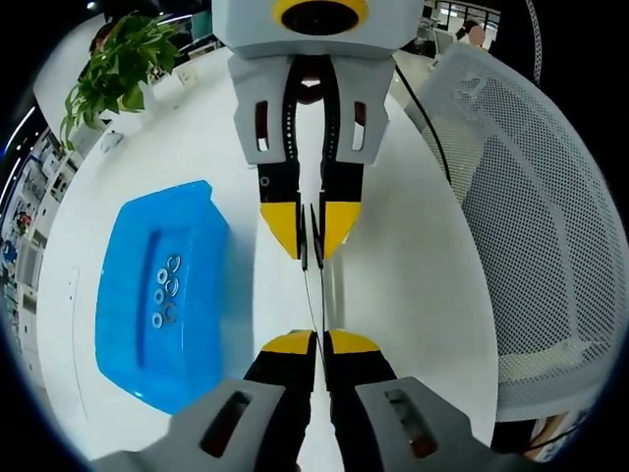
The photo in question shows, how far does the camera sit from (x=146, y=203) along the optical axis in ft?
0.470

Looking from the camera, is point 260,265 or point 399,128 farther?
point 399,128

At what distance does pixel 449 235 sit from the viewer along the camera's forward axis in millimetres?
164

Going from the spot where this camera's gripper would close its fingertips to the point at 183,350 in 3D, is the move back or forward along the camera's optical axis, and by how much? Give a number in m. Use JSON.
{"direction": "back", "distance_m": 0.031}

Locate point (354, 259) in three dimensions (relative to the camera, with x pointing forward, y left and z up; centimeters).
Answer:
(16.0, -2.8, -1.8)

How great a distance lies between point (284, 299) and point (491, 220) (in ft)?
0.793

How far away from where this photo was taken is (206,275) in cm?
13.2

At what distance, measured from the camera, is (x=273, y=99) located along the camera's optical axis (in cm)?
8.6

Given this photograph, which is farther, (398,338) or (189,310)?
(398,338)

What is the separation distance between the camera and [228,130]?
0.850 feet

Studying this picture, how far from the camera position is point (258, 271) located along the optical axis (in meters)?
0.159

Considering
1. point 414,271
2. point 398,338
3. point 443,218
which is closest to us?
point 398,338

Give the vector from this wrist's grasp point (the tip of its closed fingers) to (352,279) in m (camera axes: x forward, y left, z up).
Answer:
(0.037, -0.022, 0.026)

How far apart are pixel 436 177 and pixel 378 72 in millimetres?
157

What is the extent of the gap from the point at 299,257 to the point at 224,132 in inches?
9.52

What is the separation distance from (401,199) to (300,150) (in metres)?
0.123

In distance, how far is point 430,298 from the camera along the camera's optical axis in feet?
0.462

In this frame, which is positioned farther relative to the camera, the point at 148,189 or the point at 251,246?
the point at 148,189

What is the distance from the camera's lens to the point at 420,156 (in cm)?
21.1

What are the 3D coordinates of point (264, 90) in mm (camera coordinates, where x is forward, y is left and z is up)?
(83, 27, 73)

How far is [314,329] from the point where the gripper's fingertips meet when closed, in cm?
2.4

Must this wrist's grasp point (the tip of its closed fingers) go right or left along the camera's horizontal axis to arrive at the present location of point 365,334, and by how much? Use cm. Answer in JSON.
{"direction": "right", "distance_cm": 3.0}

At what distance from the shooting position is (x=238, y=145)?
0.779 ft

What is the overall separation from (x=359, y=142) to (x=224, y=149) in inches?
8.11

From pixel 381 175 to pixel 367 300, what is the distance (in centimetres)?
12.5

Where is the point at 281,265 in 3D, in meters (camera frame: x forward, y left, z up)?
(0.161, 0.029, -0.023)

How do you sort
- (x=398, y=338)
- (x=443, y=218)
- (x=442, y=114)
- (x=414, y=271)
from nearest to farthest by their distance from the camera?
(x=398, y=338)
(x=414, y=271)
(x=443, y=218)
(x=442, y=114)
